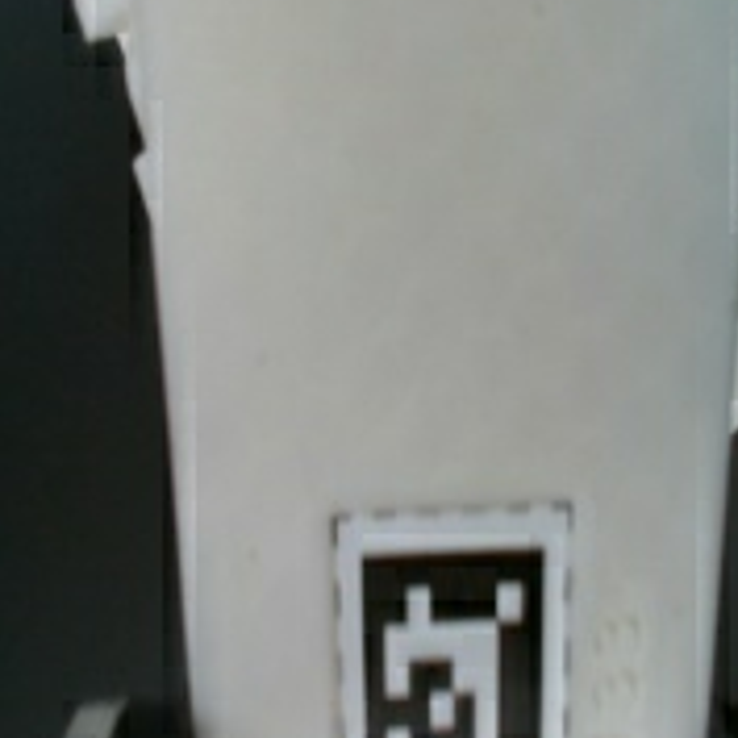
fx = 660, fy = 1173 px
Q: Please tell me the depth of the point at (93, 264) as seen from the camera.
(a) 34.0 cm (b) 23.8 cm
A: b
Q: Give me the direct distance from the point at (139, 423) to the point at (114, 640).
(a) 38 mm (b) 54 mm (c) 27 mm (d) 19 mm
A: b
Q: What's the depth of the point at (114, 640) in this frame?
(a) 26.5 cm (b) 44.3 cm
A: a
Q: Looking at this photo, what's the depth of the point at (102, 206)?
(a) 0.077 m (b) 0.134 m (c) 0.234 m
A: c
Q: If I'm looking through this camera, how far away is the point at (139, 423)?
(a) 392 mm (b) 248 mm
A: b
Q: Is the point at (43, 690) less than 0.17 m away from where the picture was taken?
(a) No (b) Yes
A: a
